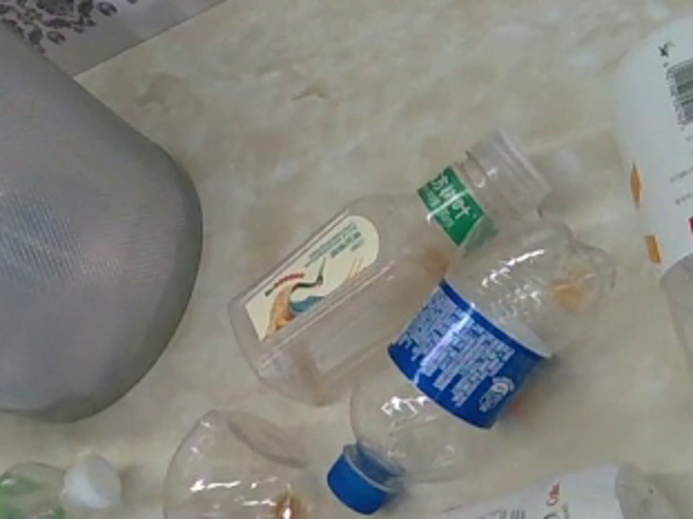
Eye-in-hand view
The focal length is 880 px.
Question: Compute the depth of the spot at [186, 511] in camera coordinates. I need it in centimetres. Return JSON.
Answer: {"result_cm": 40.2}

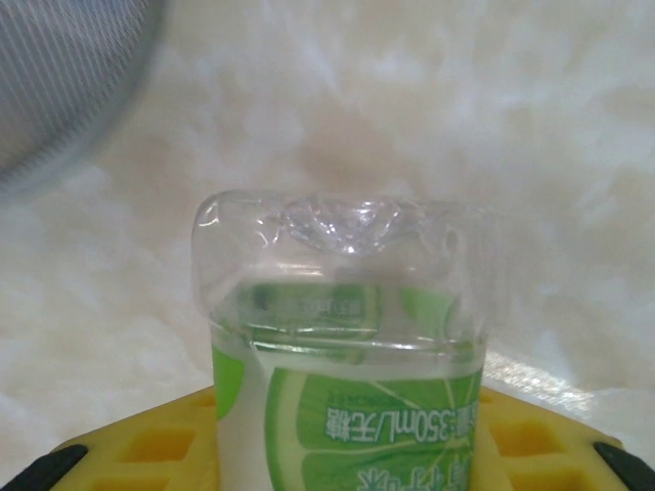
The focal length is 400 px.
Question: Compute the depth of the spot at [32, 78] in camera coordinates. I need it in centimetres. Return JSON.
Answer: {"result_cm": 13.3}

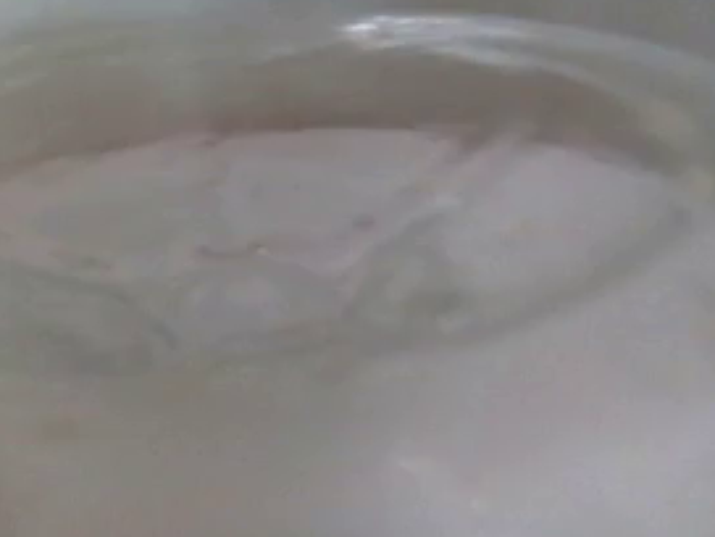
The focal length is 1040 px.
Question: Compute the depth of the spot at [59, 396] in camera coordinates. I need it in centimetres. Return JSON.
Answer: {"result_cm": 8.1}

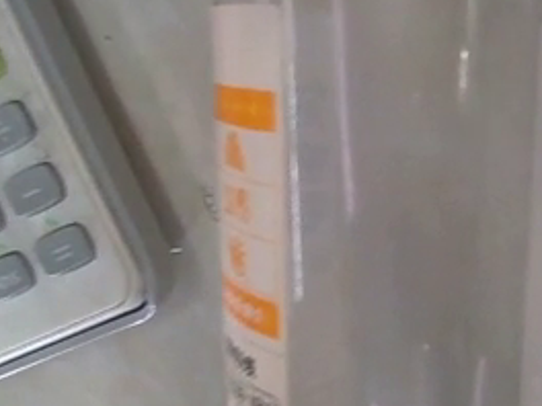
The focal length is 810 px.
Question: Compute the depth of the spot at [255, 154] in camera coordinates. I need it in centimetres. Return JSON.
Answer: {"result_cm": 8.8}

